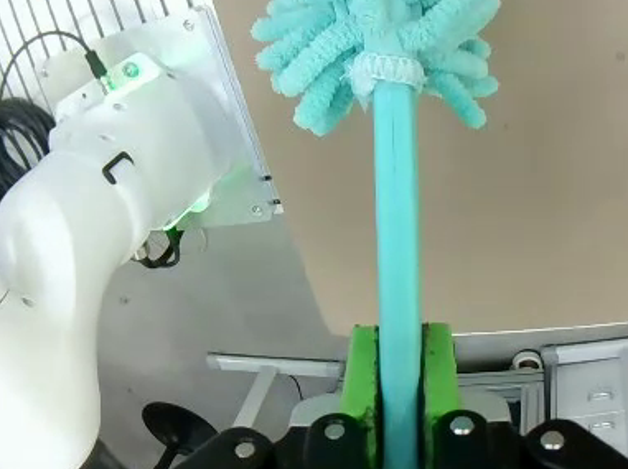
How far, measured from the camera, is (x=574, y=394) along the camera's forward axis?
4.228 feet

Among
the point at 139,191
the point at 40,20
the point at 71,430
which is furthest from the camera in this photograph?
the point at 40,20

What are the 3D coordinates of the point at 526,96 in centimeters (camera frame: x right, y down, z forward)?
(13.5, -8.7, 35.9)

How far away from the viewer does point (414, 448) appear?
0.119 m

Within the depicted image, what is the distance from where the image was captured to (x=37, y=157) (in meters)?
0.611

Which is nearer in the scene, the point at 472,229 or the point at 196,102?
the point at 472,229

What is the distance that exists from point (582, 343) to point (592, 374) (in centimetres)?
8.7

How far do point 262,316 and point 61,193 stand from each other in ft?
3.991

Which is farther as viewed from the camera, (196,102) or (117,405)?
(117,405)

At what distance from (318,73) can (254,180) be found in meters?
0.436

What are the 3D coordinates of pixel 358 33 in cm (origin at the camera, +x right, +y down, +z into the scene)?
(1.0, -4.5, 13.0)

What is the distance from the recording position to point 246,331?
1.640 meters

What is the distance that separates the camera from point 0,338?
1.108 feet

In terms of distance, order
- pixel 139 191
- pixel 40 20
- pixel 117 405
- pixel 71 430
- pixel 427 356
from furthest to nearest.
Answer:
pixel 117 405, pixel 40 20, pixel 139 191, pixel 71 430, pixel 427 356

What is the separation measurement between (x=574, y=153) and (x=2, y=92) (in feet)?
1.895

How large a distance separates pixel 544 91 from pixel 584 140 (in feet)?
0.141

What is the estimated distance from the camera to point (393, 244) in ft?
0.414

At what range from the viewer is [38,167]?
1.360 feet

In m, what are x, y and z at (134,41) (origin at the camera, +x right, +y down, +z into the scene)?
(-0.171, -0.179, 0.531)

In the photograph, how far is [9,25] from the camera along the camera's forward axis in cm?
55.5

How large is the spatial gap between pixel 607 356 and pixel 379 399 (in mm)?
1424

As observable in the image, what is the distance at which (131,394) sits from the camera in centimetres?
206.6

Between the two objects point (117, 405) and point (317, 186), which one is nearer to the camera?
point (317, 186)
